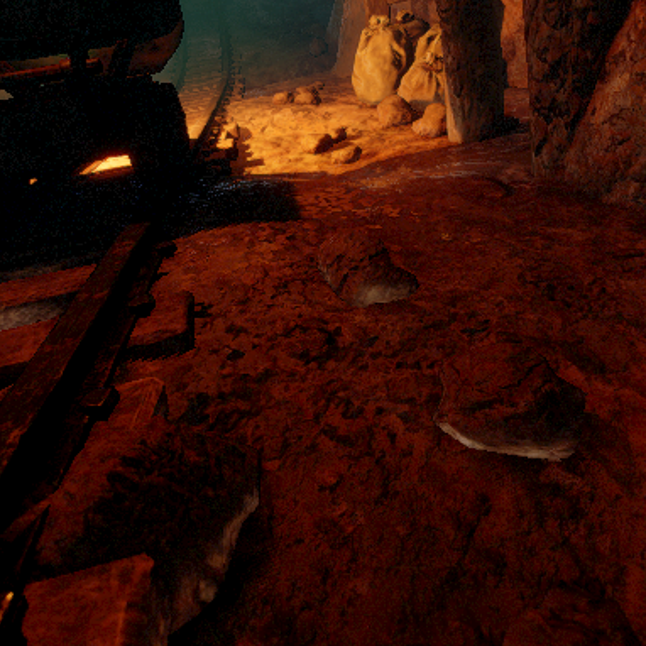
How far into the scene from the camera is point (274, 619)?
879 mm

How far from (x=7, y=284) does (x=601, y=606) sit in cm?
181

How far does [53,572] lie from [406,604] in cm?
49

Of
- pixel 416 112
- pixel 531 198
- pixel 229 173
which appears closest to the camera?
pixel 531 198

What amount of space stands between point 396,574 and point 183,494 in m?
0.35

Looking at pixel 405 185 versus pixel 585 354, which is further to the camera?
pixel 405 185

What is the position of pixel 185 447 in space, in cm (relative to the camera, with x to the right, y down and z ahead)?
(-21, 19, 90)

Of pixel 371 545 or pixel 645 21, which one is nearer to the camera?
pixel 371 545

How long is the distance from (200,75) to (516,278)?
7.85m

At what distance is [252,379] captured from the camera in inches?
48.8

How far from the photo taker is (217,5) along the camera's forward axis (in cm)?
928

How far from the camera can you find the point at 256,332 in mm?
1380

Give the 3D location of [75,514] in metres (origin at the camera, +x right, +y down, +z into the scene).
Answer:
(-0.33, 0.25, 0.80)

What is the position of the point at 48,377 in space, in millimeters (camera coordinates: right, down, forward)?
(-488, 89, 1038)

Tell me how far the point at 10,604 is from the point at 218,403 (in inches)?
22.7

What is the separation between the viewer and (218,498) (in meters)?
0.89

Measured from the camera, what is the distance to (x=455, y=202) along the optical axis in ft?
6.33

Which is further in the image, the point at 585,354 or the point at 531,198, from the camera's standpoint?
the point at 531,198

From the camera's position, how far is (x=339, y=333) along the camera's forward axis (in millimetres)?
1346

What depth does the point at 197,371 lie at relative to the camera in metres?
1.29

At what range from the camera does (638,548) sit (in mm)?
844

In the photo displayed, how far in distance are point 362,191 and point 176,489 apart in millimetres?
1611

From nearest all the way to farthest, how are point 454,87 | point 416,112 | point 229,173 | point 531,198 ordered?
point 531,198 < point 454,87 < point 229,173 < point 416,112
